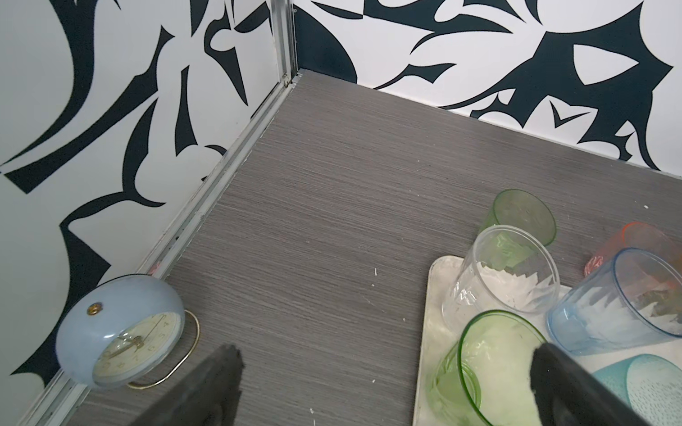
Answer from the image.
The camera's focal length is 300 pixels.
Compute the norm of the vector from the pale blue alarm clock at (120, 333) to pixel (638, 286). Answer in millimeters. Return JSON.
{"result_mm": 495}
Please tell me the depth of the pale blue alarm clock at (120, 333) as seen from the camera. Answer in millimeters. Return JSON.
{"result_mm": 282}
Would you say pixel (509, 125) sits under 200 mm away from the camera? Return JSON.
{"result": false}
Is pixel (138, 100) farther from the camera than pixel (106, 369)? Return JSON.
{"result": true}
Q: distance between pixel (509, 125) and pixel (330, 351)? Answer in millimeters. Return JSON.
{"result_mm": 526}
